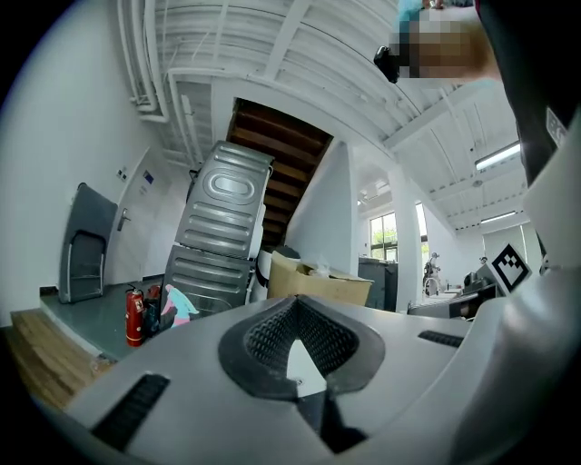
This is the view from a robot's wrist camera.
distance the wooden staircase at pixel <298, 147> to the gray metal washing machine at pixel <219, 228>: 151.1 cm.
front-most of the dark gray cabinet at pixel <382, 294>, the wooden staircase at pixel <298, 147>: The dark gray cabinet.
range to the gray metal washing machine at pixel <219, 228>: 78.5 cm.
